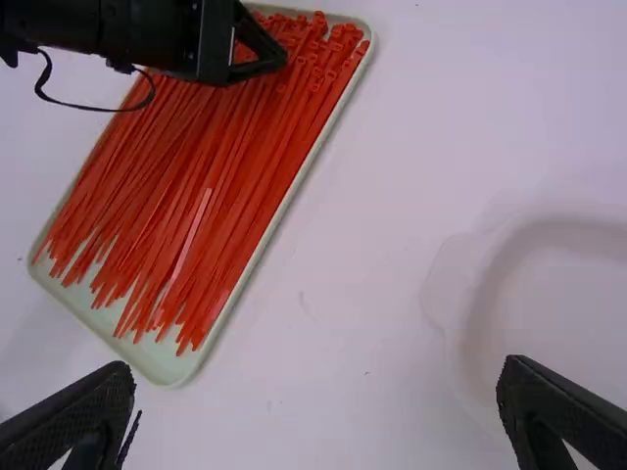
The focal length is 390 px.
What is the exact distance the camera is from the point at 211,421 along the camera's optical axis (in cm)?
30.1

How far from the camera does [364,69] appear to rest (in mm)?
352

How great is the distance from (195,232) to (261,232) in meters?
0.07

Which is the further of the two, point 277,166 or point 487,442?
point 277,166

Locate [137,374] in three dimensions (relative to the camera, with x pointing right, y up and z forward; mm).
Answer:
(-152, -116, 327)

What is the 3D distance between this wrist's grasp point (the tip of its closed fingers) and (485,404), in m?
0.16

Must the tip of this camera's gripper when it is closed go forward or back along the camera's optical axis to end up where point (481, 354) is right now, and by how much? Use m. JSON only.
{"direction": "forward", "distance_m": 0.152}

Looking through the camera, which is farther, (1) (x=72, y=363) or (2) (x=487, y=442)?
(1) (x=72, y=363)

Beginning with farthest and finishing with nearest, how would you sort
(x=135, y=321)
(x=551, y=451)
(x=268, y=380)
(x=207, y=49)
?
(x=135, y=321), (x=268, y=380), (x=207, y=49), (x=551, y=451)

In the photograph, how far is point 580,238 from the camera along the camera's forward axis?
23.6 centimetres

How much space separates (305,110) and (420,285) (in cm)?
18.8

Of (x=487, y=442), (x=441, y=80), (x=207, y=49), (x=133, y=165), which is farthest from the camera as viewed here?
(x=133, y=165)

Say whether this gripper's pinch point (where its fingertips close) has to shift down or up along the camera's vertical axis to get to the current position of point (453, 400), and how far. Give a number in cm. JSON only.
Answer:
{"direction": "down", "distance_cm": 7.0}

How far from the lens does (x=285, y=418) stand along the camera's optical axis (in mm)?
281

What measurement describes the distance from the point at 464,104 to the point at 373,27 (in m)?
0.12

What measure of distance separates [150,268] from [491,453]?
307mm

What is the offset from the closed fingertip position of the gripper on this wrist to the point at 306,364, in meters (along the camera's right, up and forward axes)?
(-0.007, -0.059, 0.193)

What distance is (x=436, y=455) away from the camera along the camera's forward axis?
0.793 feet

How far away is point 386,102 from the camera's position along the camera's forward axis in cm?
33.3

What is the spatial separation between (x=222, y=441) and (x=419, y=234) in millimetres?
218

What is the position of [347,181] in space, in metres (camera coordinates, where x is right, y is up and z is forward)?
(0.027, 0.048, 0.323)

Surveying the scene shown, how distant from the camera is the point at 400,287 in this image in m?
0.28

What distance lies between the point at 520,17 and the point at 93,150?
44.6 centimetres

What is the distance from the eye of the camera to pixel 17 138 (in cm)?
51.3

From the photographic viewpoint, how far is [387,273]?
288 millimetres

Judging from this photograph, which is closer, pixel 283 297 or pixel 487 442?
pixel 487 442

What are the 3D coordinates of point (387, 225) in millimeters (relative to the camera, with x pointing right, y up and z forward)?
(56, 11, 299)
